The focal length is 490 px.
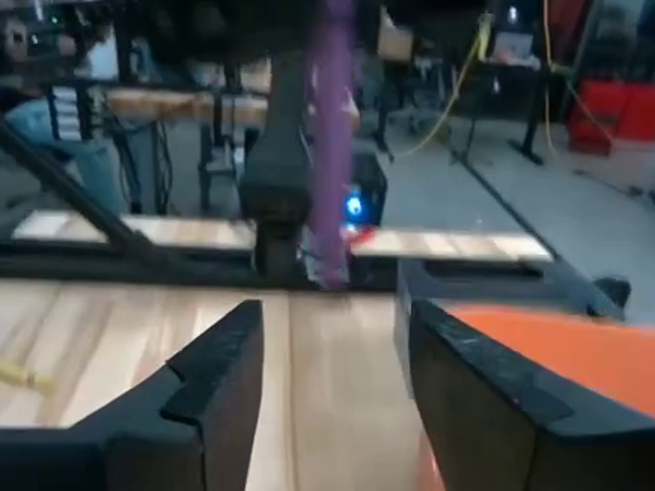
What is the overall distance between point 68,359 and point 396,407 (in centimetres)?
30.4

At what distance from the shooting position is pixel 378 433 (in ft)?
1.322

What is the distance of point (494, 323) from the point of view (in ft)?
1.203

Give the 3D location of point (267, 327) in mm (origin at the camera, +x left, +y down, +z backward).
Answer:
(65, 87, -519)

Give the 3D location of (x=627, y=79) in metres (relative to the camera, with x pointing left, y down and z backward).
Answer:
(-2.271, -1.263, -3.814)

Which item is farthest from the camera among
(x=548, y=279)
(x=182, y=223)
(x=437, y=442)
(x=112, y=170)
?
(x=112, y=170)

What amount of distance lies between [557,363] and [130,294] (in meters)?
0.438

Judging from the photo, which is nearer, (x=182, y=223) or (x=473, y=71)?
(x=182, y=223)

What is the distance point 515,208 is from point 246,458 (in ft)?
10.557

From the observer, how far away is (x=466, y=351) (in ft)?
0.268

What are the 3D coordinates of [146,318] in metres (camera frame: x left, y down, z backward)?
(0.193, 0.078, -0.512)

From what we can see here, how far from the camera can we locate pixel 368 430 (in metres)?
0.405

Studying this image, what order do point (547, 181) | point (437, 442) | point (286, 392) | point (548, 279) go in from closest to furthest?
1. point (437, 442)
2. point (286, 392)
3. point (548, 279)
4. point (547, 181)

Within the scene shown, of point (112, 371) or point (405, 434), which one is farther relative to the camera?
point (112, 371)

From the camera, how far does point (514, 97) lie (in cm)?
388.0

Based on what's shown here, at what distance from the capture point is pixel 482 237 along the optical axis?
768 mm

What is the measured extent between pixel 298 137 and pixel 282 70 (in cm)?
7.2

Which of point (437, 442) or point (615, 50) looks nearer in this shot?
point (437, 442)

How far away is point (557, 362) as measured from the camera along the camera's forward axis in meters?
0.376

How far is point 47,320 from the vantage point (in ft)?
1.613

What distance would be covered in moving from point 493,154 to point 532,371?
13.988ft

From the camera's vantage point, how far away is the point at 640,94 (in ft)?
12.595

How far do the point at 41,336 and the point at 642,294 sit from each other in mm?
2495
